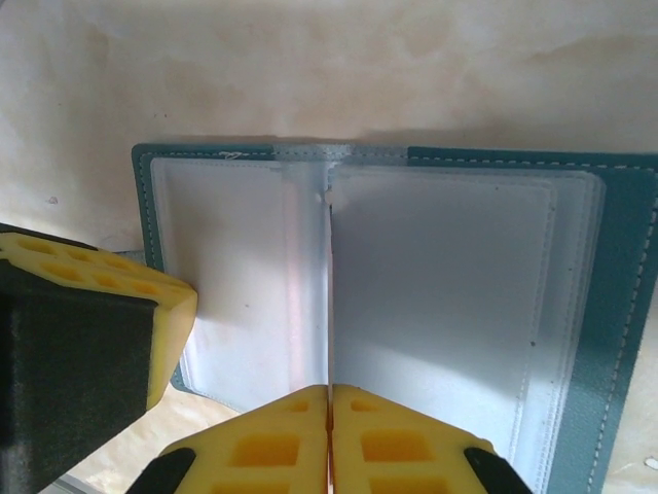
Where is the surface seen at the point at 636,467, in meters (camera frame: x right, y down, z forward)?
(0.088, 0.062, 0.115)

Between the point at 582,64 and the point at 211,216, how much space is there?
11.1 cm

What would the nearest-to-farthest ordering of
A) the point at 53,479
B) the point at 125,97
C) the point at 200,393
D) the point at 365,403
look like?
the point at 365,403
the point at 53,479
the point at 125,97
the point at 200,393

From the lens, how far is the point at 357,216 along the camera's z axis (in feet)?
0.393

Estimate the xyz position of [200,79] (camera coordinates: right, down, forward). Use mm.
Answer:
(-41, -55, 130)

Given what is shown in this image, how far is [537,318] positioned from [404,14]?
8.7 cm

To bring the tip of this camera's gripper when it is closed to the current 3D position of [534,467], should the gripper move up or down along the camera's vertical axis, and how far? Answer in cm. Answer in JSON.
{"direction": "down", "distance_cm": 3.1}

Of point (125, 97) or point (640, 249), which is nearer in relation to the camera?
point (640, 249)

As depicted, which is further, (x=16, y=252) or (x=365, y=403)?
(x=16, y=252)

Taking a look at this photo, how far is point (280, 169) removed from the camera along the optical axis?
0.121 m

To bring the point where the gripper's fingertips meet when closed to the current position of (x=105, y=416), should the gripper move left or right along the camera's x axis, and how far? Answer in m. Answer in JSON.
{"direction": "left", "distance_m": 0.062}

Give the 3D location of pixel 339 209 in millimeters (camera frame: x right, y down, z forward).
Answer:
(3, -13, 121)

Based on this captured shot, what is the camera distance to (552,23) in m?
0.092

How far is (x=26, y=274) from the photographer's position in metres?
0.094

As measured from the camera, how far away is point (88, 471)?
0.234 metres

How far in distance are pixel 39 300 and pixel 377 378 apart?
97mm

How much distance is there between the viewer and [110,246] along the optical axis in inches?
6.67

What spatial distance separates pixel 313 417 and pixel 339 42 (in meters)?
0.095

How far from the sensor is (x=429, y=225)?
113 mm

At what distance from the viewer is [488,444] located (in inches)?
2.57

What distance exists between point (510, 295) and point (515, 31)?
0.066 m

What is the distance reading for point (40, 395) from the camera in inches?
3.67

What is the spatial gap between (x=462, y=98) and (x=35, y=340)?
0.381ft

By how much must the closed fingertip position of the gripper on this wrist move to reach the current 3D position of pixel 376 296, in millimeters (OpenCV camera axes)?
(14, -21, 32)

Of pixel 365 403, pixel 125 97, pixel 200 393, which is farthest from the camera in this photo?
pixel 200 393

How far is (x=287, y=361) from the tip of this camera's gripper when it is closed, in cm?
5.0
